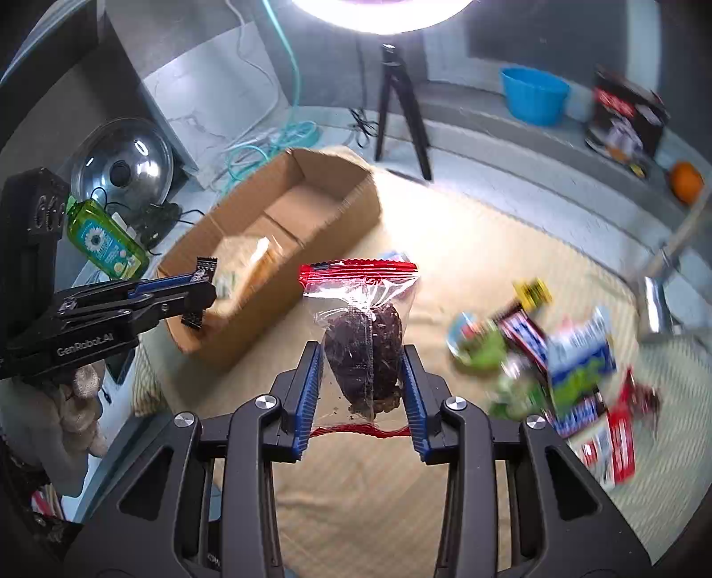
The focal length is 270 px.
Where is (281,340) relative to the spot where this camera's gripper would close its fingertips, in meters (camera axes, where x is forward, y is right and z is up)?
(0.134, -0.077, -0.023)

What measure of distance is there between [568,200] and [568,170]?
0.162 ft

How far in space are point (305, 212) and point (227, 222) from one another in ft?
0.366

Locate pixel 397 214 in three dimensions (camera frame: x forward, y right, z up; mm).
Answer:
(316, 48, 79)

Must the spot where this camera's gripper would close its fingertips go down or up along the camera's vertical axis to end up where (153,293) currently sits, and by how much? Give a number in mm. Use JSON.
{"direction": "up", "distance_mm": 29}

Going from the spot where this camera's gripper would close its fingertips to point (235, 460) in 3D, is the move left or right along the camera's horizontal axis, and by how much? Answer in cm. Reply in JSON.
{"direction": "left", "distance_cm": 3.1}

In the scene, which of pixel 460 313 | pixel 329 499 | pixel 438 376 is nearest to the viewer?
pixel 438 376

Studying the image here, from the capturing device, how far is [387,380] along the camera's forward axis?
0.102m

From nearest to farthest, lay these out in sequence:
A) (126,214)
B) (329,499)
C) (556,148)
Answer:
(329,499) → (556,148) → (126,214)

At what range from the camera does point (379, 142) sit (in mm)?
405

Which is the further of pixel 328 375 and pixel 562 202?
pixel 562 202

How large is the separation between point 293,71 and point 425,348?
65.2 cm

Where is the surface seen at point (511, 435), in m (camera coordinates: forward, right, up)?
(0.065, 0.048, -0.048)

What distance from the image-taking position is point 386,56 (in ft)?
0.867

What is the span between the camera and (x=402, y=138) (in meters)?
0.463

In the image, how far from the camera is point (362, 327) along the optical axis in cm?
10.3

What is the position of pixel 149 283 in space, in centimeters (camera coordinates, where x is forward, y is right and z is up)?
(15.3, -14.7, -0.2)

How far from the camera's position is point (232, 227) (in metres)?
0.348

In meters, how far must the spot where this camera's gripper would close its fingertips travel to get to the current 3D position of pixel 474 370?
0.126

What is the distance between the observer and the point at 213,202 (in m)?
0.506

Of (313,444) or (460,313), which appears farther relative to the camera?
(460,313)

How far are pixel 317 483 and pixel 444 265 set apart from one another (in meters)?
0.237

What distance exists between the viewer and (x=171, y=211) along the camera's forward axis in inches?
20.76

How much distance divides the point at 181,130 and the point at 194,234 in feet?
1.137

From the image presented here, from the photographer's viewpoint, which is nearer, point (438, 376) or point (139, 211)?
point (438, 376)

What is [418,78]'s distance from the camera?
0.416 metres

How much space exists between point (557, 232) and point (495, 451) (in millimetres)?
339
